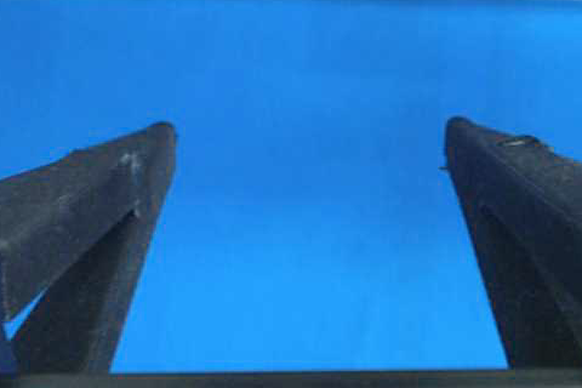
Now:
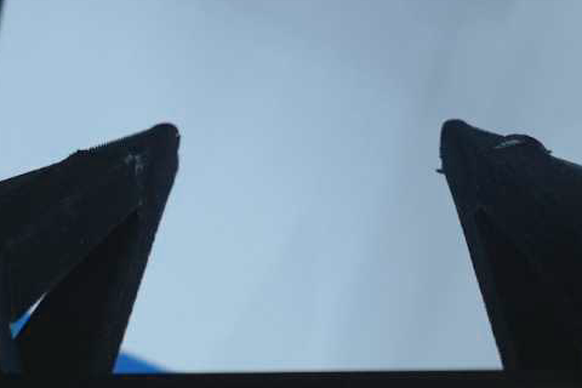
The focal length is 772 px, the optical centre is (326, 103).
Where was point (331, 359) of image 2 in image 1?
out of view
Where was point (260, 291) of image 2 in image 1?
out of view
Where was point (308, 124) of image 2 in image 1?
out of view
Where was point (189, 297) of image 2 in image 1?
out of view
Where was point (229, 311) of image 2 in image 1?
out of view
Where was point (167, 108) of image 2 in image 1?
out of view
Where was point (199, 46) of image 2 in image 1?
out of view
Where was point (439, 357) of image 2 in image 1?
out of view
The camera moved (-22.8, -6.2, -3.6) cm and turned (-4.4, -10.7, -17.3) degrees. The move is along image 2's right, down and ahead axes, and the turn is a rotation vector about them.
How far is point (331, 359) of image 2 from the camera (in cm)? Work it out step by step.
Match in image 1: out of view, so can't triangulate
Estimated depth ≈ 25.1 cm
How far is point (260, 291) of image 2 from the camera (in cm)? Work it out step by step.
Match in image 1: out of view, so can't triangulate
Estimated depth ≈ 24.8 cm
